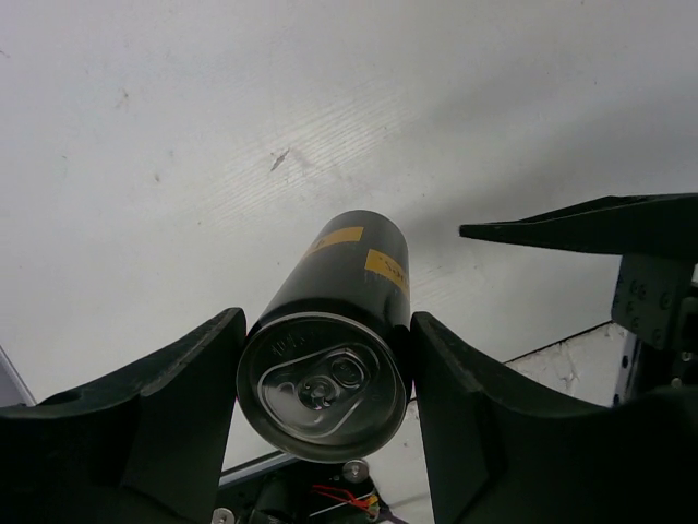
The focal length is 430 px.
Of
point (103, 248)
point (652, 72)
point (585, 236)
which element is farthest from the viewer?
point (103, 248)

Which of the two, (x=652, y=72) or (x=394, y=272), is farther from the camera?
(x=652, y=72)

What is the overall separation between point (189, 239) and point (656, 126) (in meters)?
0.466

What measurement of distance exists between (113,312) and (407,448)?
36.2 centimetres

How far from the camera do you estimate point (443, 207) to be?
42.0 centimetres

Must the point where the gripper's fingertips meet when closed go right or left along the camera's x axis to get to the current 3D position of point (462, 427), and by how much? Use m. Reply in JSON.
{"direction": "right", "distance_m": 0.027}

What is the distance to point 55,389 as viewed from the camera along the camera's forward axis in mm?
503

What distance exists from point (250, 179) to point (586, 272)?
0.348m

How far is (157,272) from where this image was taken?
1.515ft

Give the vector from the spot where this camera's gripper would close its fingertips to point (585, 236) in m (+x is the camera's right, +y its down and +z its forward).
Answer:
(0.098, -0.029, 0.013)

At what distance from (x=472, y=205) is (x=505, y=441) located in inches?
15.24

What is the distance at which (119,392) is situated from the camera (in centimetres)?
7.7

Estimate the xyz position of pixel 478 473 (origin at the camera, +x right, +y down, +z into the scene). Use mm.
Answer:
(21, 32, 66)

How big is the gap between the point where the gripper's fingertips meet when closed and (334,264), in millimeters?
20

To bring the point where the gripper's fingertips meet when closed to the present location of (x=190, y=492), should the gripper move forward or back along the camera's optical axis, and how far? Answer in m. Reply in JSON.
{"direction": "back", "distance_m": 0.058}

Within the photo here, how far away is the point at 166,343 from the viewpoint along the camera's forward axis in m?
0.477

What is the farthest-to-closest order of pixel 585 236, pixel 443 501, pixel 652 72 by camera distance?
1. pixel 652 72
2. pixel 585 236
3. pixel 443 501

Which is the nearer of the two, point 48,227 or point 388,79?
point 388,79

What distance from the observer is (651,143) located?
390mm

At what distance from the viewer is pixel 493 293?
43.1 centimetres

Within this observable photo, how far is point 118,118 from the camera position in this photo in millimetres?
432

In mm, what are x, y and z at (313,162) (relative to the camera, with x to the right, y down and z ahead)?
(-31, -106, 424)

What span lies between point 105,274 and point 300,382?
42.2 cm

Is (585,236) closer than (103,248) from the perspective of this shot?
Yes

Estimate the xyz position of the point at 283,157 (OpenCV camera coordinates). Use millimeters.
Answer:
(-61, -111, 426)

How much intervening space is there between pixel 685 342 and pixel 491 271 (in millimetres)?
270

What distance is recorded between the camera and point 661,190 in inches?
15.61
